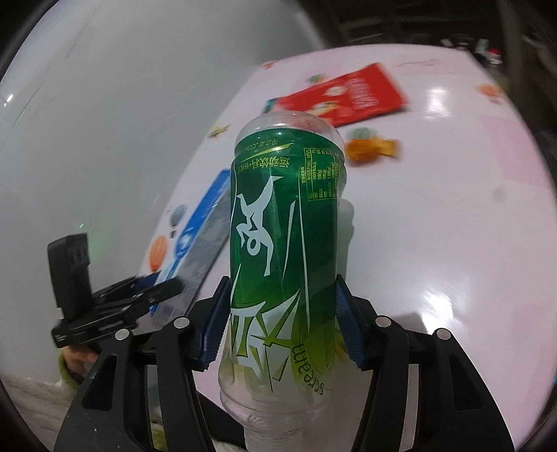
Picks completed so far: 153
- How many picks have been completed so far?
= So far, 153 picks have been completed.
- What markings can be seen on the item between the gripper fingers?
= It has pale, white line-like figures and shapes on a dark background.
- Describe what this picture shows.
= A black gripper is positioned around a green bottle over a pale, shiny surface, with a red item, a small orange item and a blue-and-silver item also in view.
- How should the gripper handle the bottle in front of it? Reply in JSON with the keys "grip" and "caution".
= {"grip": "close the fingers evenly on both sides of the bottle", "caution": "squeeze gently and keep it steady so it does not slip or get crushed"}
- Guess how far the point at (x=438, y=239) is from the lens. I need it in centimeters.
= 12.4
- What's the z-distance of the point at (x=416, y=257) from the camera? I need it in centimeters.
= 12.8
- Which is further off, the point at (x=419, y=151) or the inverted green drink bottle @ (x=284, y=250)?
= point at (x=419, y=151)
- depth of the red snack packet @ (x=343, y=96)
I need it in centimeters.
= 24.8
